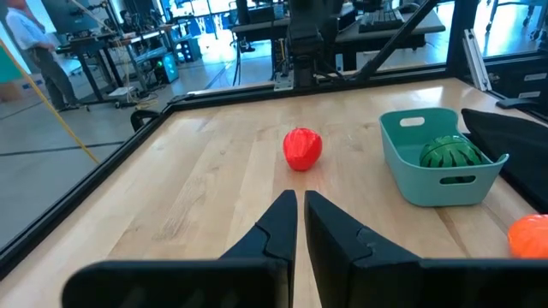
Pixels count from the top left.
x, y, z in millimeters of the orange ball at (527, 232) relative to the camera (x right, y down, z forward)?
=> (211, 63, 230)
